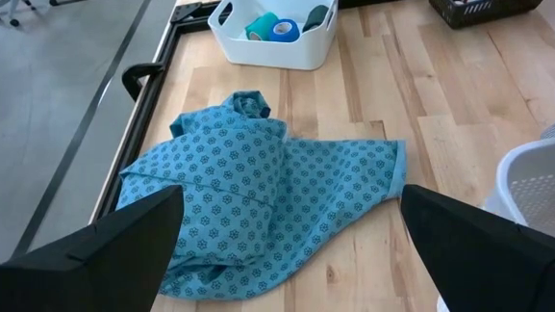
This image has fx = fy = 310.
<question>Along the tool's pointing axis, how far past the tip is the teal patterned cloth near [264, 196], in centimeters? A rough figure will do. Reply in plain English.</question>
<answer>Looking down the gripper's axis, the fingertips are behind the teal patterned cloth near [264, 196] by 20 cm.</answer>
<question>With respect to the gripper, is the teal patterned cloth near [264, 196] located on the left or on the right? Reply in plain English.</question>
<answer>To center on the teal patterned cloth near [264, 196], the arm must translate left.</answer>
